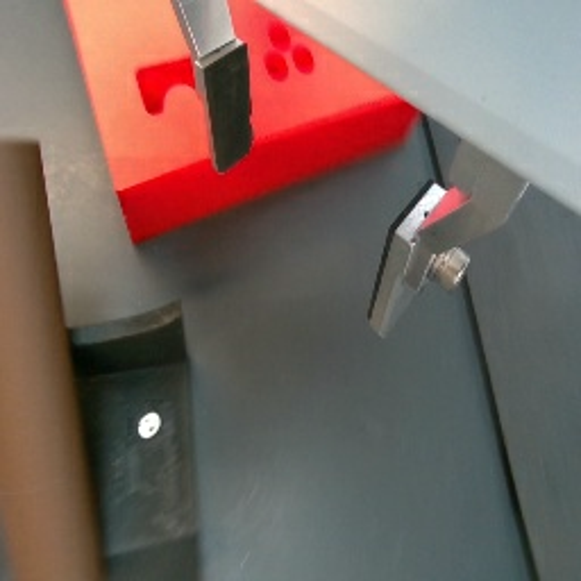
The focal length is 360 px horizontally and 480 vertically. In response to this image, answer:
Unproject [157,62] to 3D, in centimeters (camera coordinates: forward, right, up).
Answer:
(21.1, -7.6, 10.2)

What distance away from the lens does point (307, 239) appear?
25.7 cm

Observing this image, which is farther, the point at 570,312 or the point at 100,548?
the point at 570,312

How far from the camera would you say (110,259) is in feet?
0.733

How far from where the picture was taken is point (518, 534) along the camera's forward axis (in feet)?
0.761

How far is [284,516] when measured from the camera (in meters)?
0.206

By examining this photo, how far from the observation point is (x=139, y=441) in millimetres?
193

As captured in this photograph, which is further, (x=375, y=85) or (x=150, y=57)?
(x=375, y=85)

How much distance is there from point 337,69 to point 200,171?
0.361ft

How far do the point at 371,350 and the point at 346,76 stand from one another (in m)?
0.142

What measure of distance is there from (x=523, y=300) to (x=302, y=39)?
204 mm

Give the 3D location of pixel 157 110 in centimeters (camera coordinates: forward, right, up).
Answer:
(23.3, -8.3, 9.0)

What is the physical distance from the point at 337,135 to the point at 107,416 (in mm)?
195

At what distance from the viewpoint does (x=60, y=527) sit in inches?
5.70

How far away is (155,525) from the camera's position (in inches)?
7.27

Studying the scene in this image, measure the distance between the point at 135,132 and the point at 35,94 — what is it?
107mm

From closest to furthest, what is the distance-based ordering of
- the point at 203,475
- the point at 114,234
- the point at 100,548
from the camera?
the point at 100,548
the point at 203,475
the point at 114,234

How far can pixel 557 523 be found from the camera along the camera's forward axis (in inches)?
8.60

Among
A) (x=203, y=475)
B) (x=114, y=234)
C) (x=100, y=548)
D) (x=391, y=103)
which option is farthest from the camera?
(x=391, y=103)

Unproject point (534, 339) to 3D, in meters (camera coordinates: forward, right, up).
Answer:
(0.238, 0.170, -0.025)

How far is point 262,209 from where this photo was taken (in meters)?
0.256

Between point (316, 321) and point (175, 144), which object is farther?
point (316, 321)

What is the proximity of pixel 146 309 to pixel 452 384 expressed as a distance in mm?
213
